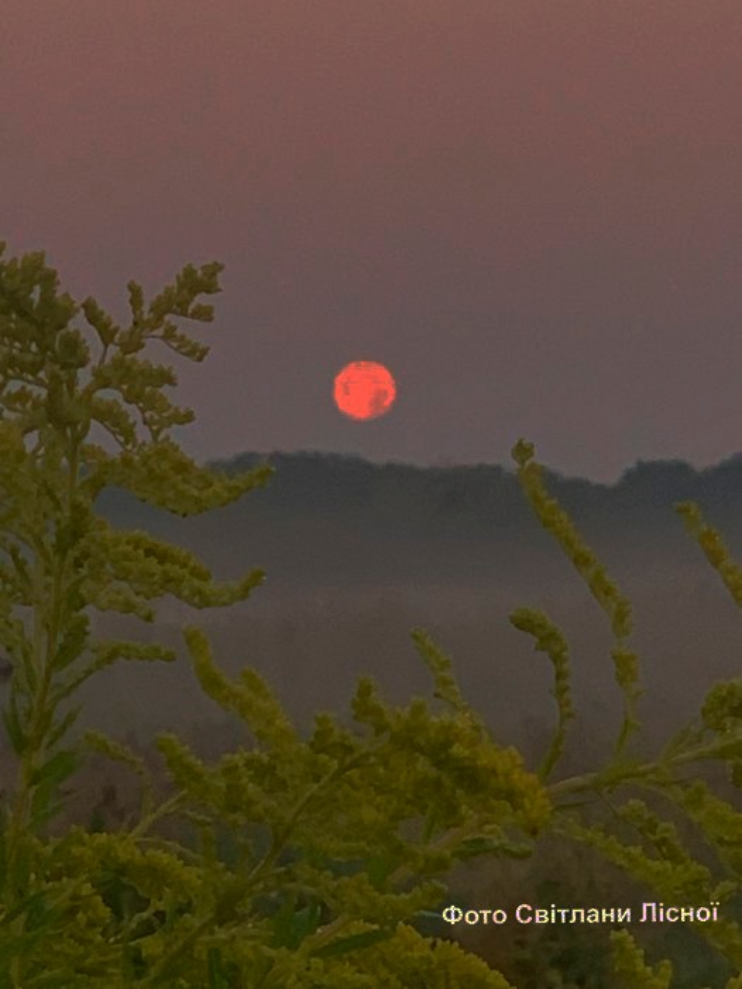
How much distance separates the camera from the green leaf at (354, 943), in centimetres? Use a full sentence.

From the viewpoint of this photo, the green leaf at (354, 943) is 87.9 cm away.

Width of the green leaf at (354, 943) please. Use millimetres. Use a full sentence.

For the green leaf at (354, 943), the width is 8 mm.

